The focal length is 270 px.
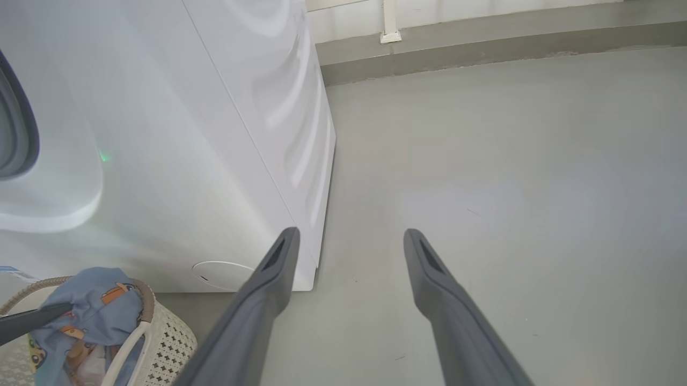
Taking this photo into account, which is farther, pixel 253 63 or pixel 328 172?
pixel 328 172

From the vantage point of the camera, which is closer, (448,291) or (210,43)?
(448,291)

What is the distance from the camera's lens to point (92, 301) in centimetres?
26.6

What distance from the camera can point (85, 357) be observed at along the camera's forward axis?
10.02 inches

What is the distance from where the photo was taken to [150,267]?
1.205 feet

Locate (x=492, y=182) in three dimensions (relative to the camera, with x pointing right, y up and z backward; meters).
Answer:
(0.282, 0.018, -0.502)

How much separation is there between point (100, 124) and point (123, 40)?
78mm

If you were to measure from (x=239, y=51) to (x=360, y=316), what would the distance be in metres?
0.361

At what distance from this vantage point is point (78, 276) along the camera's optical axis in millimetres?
274

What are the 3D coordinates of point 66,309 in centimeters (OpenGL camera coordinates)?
(-28.7, -12.2, -25.4)

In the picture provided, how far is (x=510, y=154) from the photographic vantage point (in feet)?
1.773

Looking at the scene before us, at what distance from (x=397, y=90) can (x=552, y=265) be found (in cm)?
60.8

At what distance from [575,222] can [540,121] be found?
0.281m

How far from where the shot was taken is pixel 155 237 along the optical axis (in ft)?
0.985

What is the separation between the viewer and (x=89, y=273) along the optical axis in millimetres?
282

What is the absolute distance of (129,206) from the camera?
257 mm
